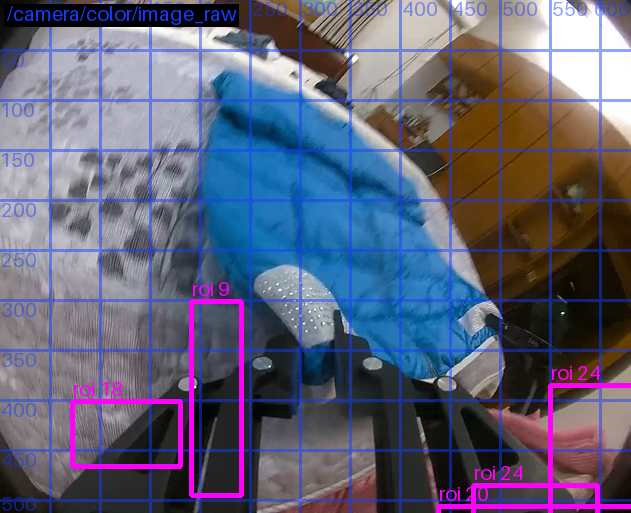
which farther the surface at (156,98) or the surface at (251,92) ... surface at (251,92)
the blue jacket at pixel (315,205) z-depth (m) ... 0.26
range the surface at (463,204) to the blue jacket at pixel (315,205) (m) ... 1.87
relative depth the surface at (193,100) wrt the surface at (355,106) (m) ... -2.48
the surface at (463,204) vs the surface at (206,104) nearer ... surface at (206,104)
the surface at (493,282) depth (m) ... 1.64
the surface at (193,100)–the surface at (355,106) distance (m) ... 3.14
